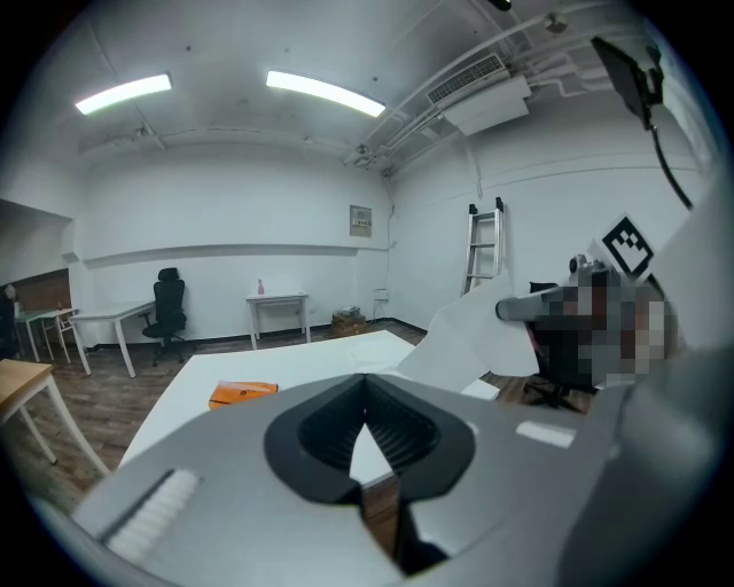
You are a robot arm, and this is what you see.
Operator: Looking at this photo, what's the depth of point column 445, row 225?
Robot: roughly 201.0 centimetres
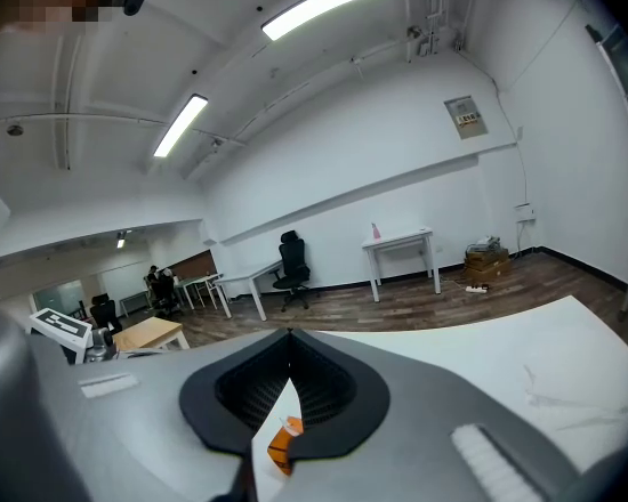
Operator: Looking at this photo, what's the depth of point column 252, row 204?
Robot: roughly 270.2 centimetres
